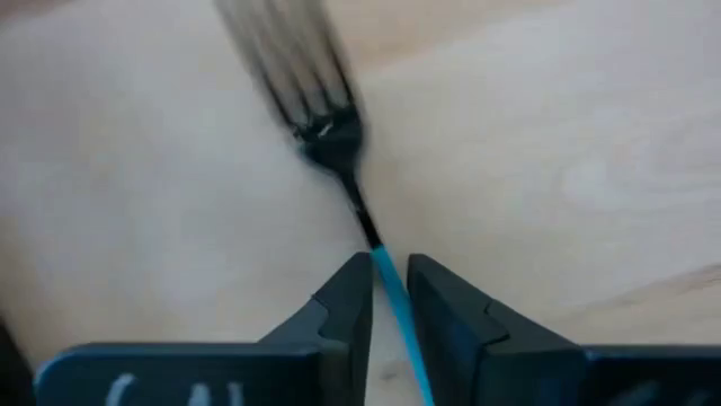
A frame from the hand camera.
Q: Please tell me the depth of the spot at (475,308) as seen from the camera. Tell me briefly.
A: Approximately 70 millimetres.
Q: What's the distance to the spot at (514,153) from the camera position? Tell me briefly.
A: Looks like 104 millimetres.
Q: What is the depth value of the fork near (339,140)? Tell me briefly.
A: Roughly 99 millimetres from the viewpoint.
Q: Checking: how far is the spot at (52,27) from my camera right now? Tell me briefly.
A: It's roughly 99 millimetres from the lens.
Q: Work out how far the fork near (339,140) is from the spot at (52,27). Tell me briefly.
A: My estimate is 84 millimetres.
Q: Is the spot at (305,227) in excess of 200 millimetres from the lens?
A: Nope.
